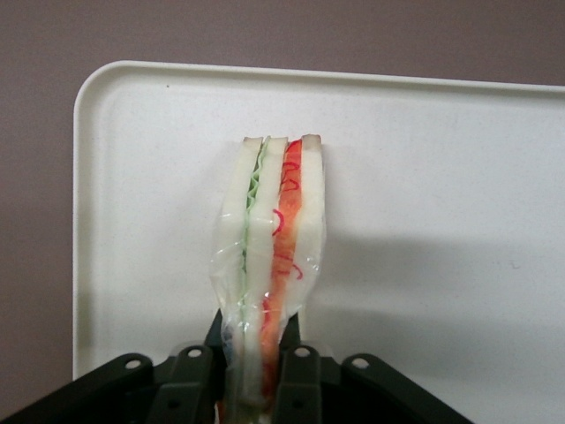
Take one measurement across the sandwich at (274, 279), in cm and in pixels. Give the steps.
True size ≈ 4.2 cm
Edge pixels: (210, 271), (313, 285)
Size in the image = √((313 − 210)² + (285 − 271)²) = 104 px
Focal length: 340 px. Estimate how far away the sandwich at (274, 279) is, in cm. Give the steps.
Distance from the camera = focal length × true size / size in the image = 340 × 4.2 / 104 = 13.7 cm
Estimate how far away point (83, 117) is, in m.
0.213
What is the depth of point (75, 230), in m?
0.219
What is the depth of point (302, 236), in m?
0.141
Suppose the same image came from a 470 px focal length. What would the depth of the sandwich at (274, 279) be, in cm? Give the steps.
Distance from the camera = focal length × true size / size in the image = 470 × 4.2 / 104 = 19.0 cm
